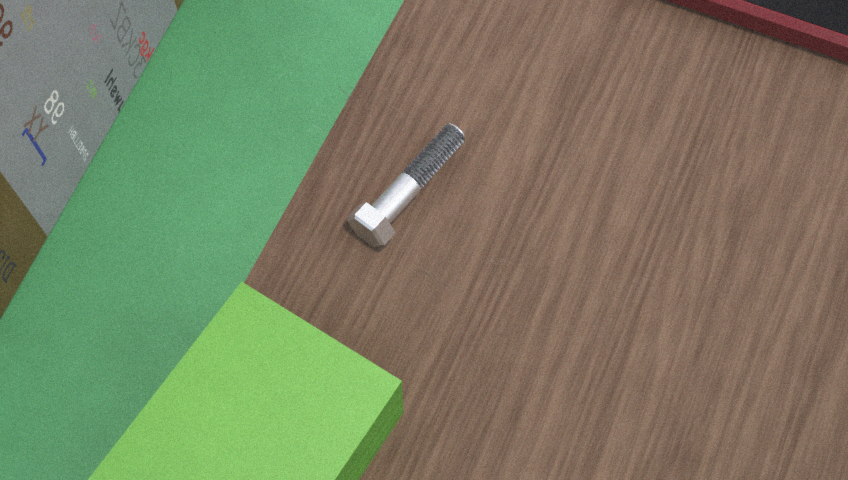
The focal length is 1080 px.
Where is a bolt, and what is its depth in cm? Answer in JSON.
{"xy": [404, 188], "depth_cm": 23.7}
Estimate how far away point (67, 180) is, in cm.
24.0
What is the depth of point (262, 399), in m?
0.202
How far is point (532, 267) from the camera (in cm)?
23.7
